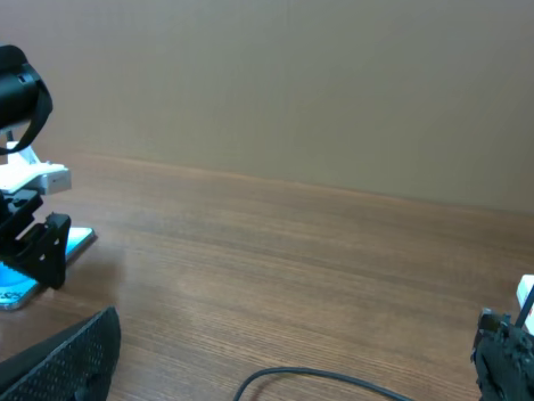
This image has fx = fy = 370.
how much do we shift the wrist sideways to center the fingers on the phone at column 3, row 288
left by 29.7 centimeters
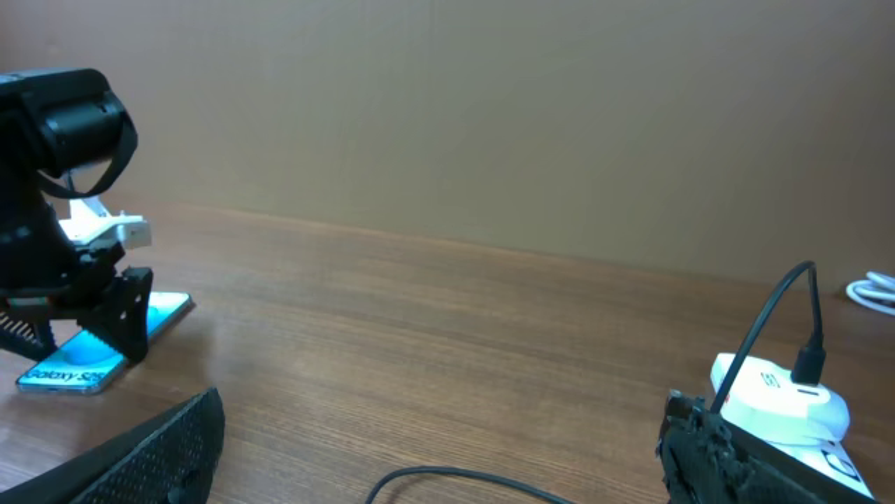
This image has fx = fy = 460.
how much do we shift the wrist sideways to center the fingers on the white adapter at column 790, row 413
right by 22.1 centimeters
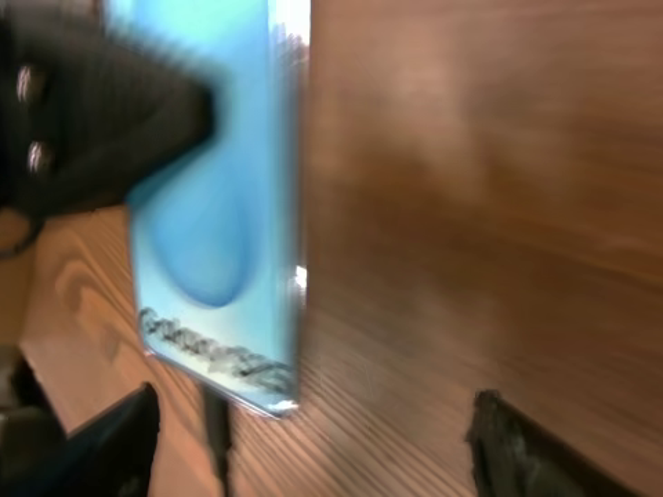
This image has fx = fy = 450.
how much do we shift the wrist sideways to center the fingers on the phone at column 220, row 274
left by 2.6 centimeters
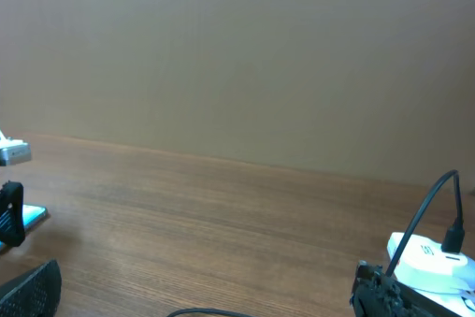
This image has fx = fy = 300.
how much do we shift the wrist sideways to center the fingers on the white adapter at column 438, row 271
right by 21.9 centimeters
